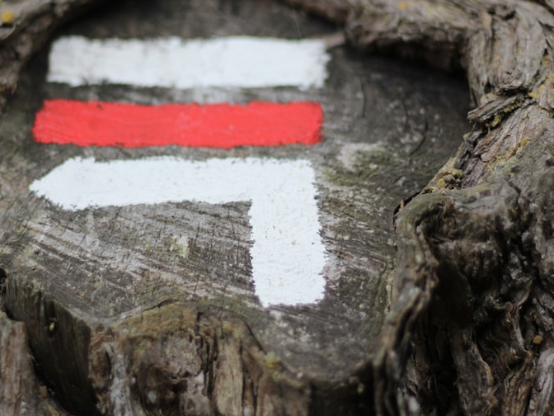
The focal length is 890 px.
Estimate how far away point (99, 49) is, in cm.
35.9
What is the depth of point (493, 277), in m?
0.271
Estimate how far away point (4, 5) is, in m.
0.343
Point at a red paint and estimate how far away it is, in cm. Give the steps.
Pixel: (178, 125)
Opposite edges: (35, 125), (319, 125)
Size in pixels = 319 - 35 = 284 px
True size ≈ 10.6 cm
Distance from the camera = focal length * true size / size in pixels = 890 * 10.6 / 284 = 33.2 cm
